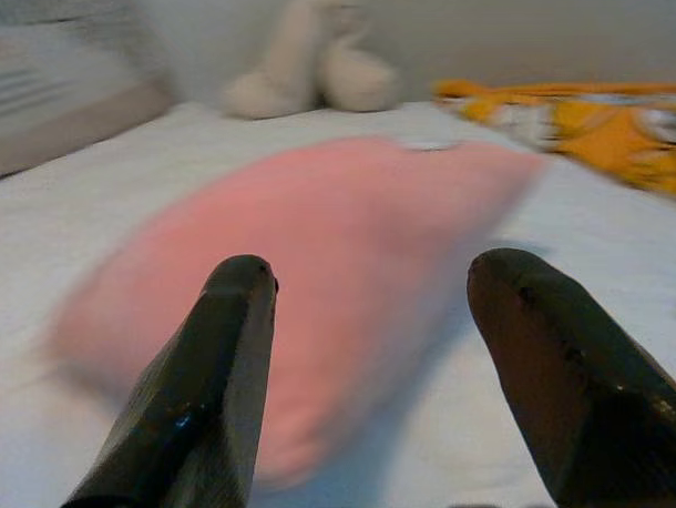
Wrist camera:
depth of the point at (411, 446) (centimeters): 29.4
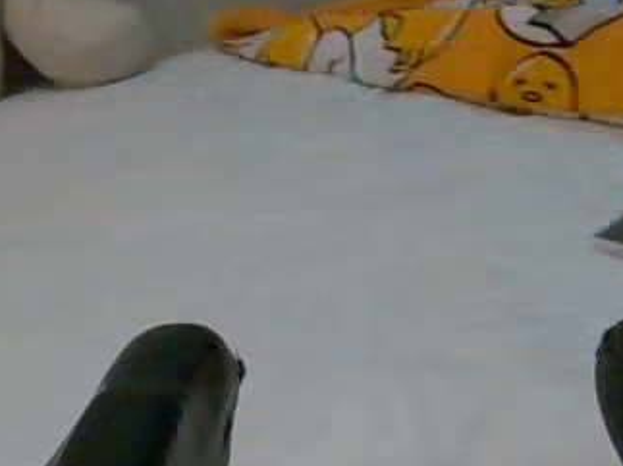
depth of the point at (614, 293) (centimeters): 45.8
